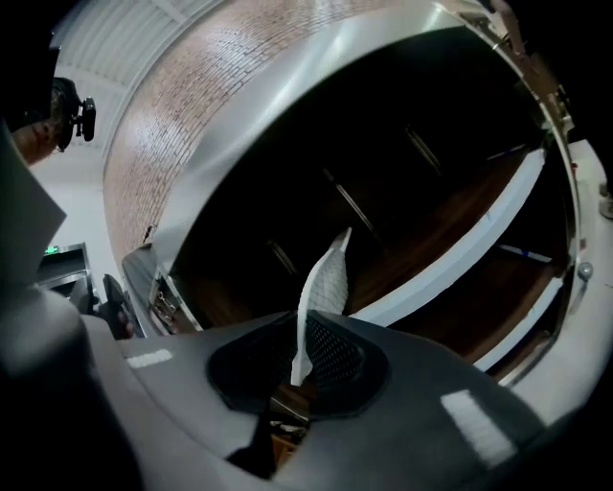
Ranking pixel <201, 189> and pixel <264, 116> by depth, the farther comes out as pixel <201, 189>.
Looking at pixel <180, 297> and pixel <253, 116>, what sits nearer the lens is pixel <253, 116>.
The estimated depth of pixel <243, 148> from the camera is sixteen centimetres.
